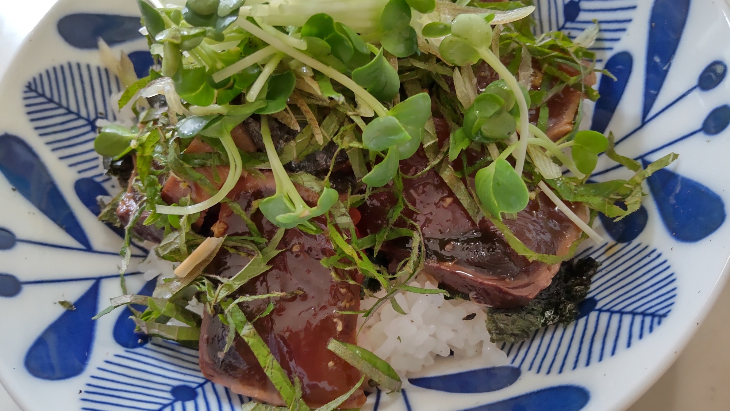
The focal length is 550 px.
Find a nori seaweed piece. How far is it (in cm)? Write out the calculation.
Position in the image: (546, 303)
Opposite edges: (492, 340), (600, 264)
Size in pixels = sqrt((600 - 492)^2 + (340 - 264)^2) = 132 px
Actual size ≈ 3.7 cm
Depth = focal length * actual size / size in pixels = 550 * 3.7 / 132 = 15.4 cm
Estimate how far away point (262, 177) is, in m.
0.148
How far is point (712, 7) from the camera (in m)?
0.145
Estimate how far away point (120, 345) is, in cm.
16.1
